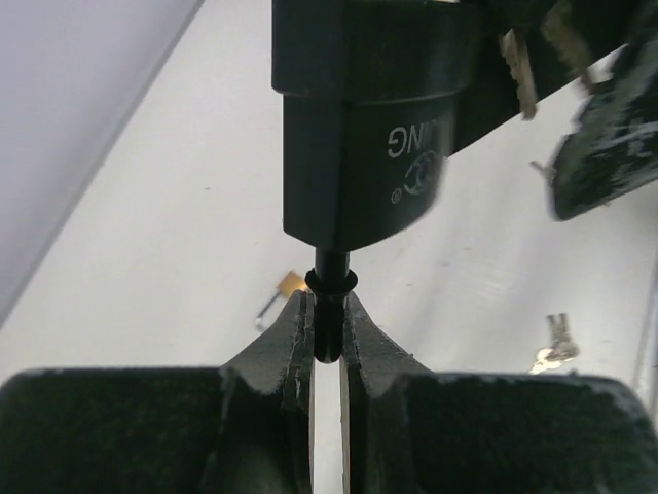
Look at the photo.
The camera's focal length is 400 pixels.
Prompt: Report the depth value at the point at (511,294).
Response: Approximately 40.2 cm.

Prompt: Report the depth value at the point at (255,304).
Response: Approximately 46.1 cm.

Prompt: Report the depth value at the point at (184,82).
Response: Approximately 62.1 cm.

